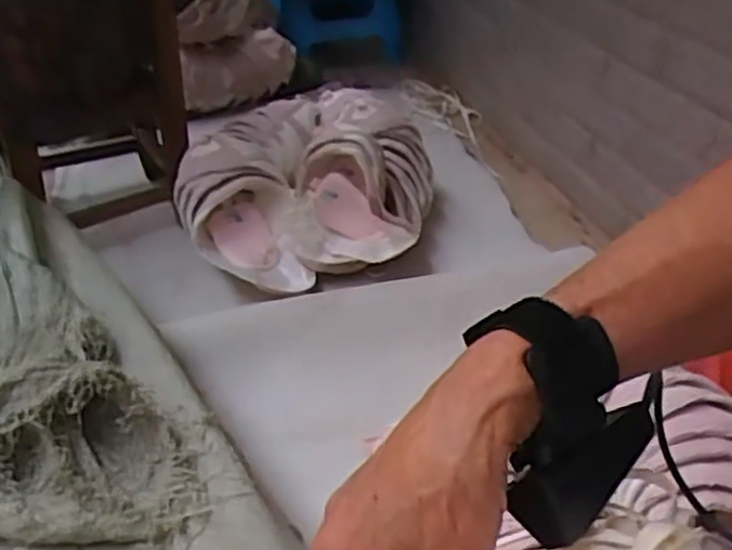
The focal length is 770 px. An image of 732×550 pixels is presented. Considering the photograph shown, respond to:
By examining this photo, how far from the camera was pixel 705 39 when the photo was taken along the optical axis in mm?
922

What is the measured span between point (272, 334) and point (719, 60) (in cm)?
63.6

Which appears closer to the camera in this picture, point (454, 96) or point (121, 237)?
point (121, 237)

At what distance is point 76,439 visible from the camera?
64.6cm

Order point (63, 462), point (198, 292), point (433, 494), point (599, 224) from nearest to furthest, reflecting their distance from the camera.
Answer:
point (433, 494)
point (63, 462)
point (198, 292)
point (599, 224)

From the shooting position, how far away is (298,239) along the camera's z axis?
3.734 ft

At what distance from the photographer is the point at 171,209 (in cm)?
131.2

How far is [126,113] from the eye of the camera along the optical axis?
135.3cm

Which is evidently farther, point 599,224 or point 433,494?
point 599,224

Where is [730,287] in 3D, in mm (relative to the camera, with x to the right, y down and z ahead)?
(144, 5, 303)

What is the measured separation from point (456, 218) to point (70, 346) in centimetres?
72.2

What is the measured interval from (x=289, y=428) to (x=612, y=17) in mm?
738

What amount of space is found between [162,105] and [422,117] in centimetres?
59.8

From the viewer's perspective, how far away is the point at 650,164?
3.595 feet

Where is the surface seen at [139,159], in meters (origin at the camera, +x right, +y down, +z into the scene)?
(-0.446, -0.227, 1.508)

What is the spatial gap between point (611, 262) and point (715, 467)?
412mm

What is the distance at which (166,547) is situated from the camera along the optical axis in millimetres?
580

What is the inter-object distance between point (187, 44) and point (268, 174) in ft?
2.36

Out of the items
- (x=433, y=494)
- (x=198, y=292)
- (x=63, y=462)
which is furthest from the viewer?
(x=198, y=292)

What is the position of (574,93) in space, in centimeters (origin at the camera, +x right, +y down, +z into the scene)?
(33.1, -28.8, 122.0)

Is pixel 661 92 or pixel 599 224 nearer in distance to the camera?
pixel 661 92

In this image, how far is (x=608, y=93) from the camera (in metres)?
1.14

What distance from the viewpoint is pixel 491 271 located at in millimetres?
1122
